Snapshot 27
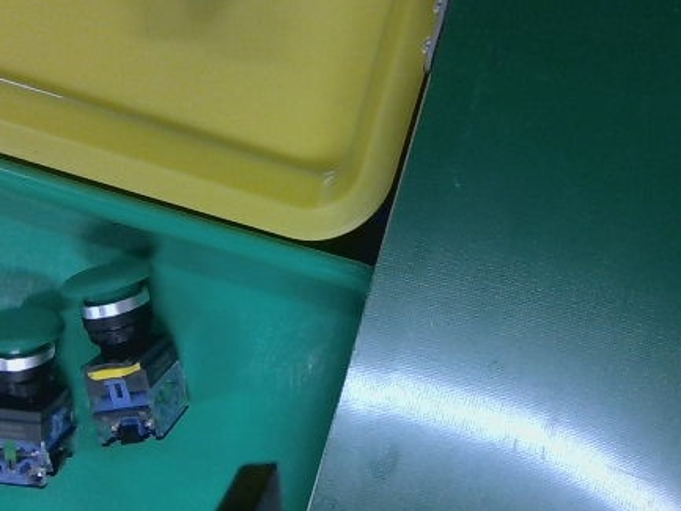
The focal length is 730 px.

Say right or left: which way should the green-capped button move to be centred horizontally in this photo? right
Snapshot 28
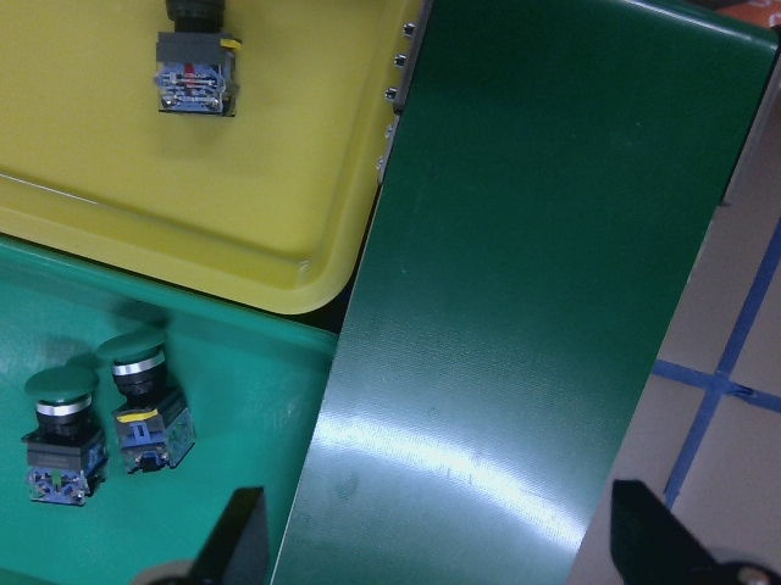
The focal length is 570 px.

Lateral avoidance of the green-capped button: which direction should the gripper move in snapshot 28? right
